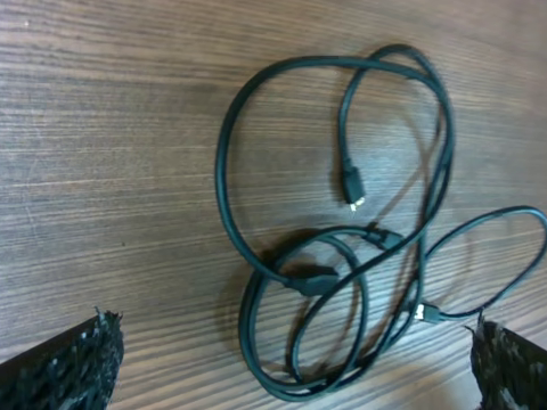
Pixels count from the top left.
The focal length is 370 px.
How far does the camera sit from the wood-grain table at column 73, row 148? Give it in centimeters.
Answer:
17.1
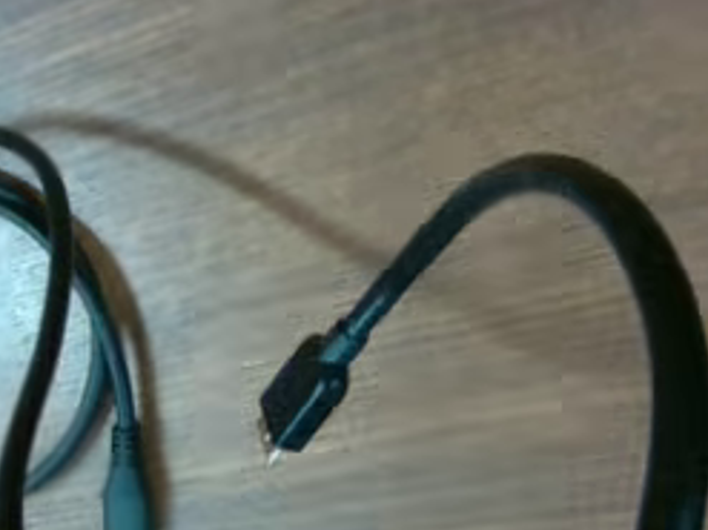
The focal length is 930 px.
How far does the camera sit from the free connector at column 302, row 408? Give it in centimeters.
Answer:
26.2
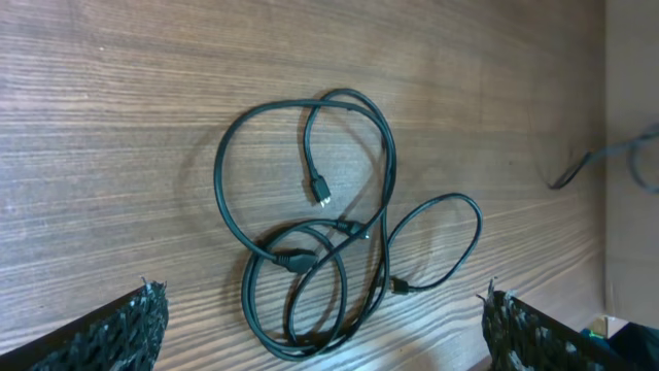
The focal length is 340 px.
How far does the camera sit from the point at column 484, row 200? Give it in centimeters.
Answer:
46.1
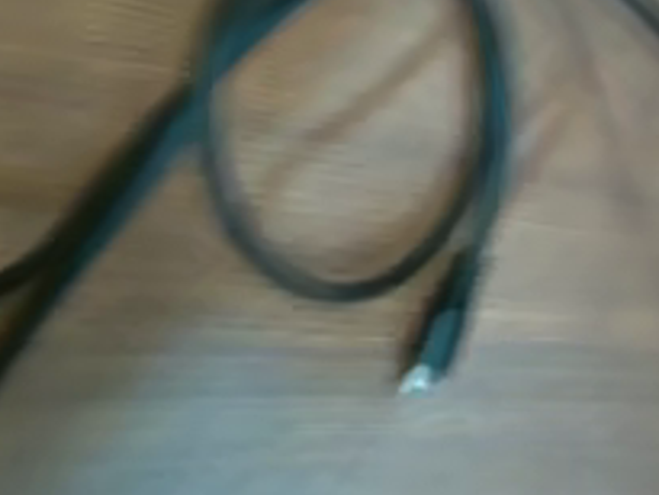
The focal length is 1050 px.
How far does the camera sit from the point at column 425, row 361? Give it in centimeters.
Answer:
32.2
